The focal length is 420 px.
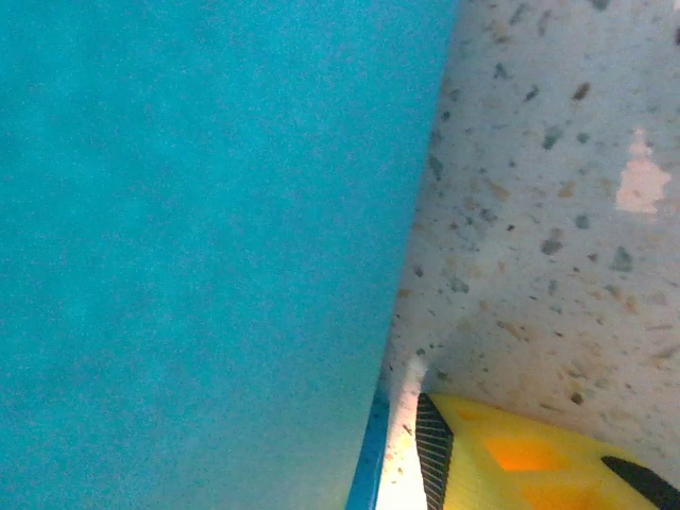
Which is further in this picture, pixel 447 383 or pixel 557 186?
pixel 447 383

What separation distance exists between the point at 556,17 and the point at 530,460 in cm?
6.8

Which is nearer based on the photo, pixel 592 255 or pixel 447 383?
pixel 592 255

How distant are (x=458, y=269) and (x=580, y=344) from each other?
2.4cm

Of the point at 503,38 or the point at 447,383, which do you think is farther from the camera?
the point at 447,383

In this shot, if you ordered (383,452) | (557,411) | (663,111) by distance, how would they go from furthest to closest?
(383,452) > (557,411) > (663,111)

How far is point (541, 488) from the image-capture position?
0.06 m

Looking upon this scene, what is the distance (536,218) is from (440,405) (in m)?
0.04

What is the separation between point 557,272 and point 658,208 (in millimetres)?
16

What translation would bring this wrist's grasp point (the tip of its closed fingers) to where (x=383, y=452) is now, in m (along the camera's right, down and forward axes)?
(0.009, 0.013, 0.009)

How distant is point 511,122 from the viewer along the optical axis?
6.5cm

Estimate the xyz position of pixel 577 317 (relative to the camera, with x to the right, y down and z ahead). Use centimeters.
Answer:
(3.8, 0.9, 6.7)

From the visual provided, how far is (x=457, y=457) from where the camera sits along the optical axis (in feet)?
0.22

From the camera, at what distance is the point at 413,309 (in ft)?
0.29

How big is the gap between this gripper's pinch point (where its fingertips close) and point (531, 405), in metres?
0.04

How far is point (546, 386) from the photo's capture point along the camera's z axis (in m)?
0.07

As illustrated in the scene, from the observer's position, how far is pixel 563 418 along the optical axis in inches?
2.90

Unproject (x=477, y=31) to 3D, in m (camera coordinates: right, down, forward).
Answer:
(0.021, -0.036, 0.064)

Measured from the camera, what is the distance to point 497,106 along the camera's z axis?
0.216 feet

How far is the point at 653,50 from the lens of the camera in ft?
0.17

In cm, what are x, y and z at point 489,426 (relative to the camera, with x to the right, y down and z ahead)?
(2.5, 2.9, 7.1)

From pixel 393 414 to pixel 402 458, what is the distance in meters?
0.01

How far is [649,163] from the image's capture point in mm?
56

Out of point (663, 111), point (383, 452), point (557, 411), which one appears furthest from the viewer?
point (383, 452)
